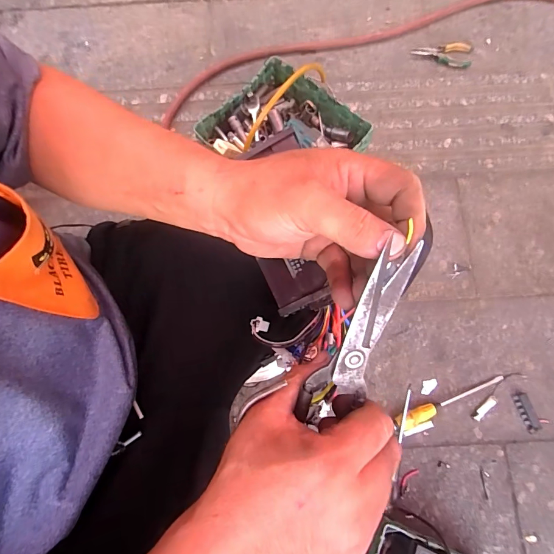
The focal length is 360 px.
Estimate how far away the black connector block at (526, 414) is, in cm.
73.9
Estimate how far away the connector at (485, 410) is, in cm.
74.5
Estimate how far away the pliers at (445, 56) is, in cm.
95.4
